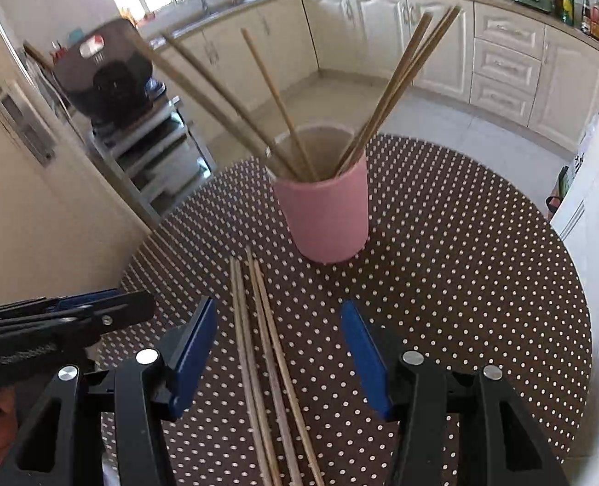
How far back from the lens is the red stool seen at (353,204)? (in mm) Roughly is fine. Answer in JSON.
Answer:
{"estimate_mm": null}
How far off is pixel (316,73) from whoever took this picture? (in mm) Roughly is fine. Answer in JSON.
Answer:
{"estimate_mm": 1955}
Please report the distance between the lens and pixel (250,5). (in mm) Roughly is fine. Answer in JSON.
Answer:
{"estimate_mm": 1256}
At which pixel can you see the table, and how far away, in mm? Answer in JSON.
Answer:
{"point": [486, 282], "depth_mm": 227}
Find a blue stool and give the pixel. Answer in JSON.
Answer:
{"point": null}
From where the camera sits, does the metal shelf cart lie nearer than pixel (281,58)? Answer in JSON.
Answer:
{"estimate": true}
